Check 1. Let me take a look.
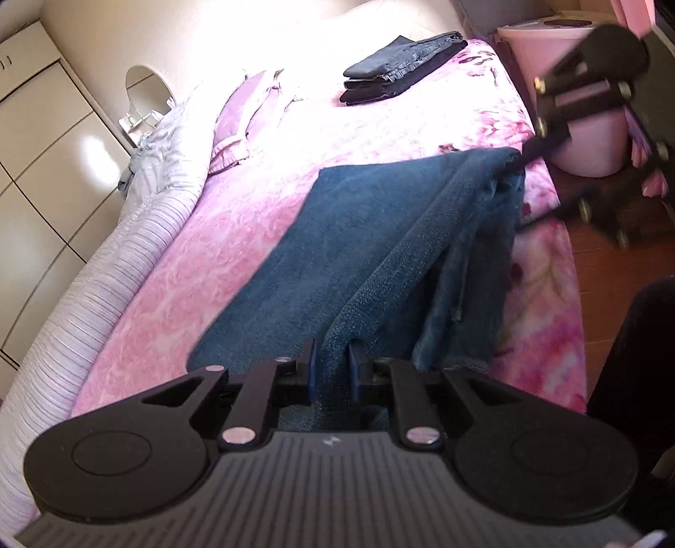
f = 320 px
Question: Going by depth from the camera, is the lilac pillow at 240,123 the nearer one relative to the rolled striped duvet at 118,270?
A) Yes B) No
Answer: B

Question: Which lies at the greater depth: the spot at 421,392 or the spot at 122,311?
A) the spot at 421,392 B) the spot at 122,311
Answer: B

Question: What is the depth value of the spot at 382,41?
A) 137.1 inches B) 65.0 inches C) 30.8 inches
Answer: C

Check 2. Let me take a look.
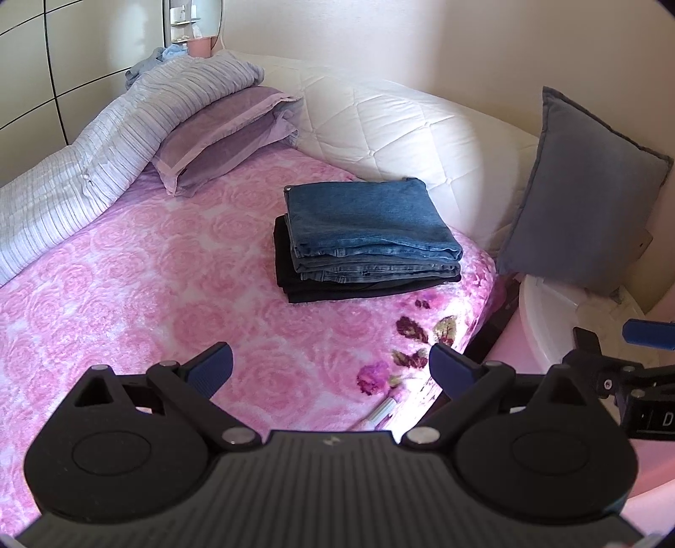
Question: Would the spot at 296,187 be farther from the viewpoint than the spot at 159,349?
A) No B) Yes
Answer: B

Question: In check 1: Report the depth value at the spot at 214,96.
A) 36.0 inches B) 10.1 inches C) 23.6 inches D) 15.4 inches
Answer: A

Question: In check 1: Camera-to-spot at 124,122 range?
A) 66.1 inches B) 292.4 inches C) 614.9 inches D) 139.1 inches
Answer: A

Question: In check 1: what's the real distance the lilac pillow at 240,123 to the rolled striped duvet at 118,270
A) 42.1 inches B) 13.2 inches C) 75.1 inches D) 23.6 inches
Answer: D

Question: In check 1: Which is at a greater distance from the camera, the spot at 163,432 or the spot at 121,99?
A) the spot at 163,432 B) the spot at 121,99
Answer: B

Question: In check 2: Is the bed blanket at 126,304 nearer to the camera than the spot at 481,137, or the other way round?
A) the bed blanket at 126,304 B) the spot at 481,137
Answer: A

